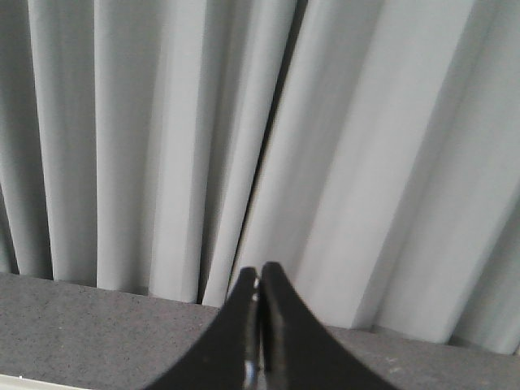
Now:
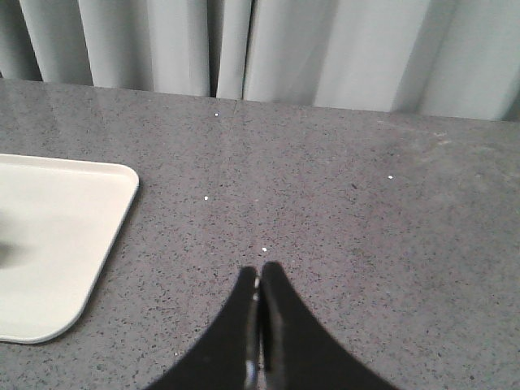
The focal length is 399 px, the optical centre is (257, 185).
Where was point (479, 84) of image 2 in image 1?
[425, 313]
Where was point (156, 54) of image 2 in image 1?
[155, 266]
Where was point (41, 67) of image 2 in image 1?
[55, 268]
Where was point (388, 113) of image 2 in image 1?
[349, 330]
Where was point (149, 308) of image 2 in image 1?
out of view
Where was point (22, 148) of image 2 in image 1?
[28, 363]
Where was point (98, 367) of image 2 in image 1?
out of view
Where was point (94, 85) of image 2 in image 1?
[97, 287]
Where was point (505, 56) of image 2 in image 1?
[443, 295]
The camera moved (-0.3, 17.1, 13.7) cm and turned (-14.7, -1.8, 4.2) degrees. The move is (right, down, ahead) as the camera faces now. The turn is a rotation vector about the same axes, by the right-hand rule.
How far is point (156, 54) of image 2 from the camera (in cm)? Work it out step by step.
Match in image 1: (155, 266)
Lens distortion: small
Without the rotation = (155, 266) rotated by (14.7, 1.8, -4.2) degrees = (173, 169)
Disparity in y = 169 - 54 = 115 px
Pixels from centre = 169 - 185 = -16 px
Depth = (focal length * move down - pixels from centre * move ahead) / disparity = (399 * 17.1 - (-16) * 13.7) / 115 = (6822.9 - (-219.2)) / 115 = 7042.1 / 115 = 61.2 cm
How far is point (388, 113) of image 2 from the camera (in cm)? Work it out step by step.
Match in image 1: (349, 330)
Lens distortion: small
Without the rotation = (349, 330) rotated by (14.7, 1.8, -4.2) degrees = (363, 215)
Disparity in y = 215 - 113 = 102 px
Pixels from centre = 215 - 185 = 30 px
Depth = (focal length * move down - pixels from centre * move ahead) / disparity = (399 * 17.1 - 30 * 13.7) / 102 = (6822.9 - 411) / 102 = 6411.9 / 102 = 62.9 cm
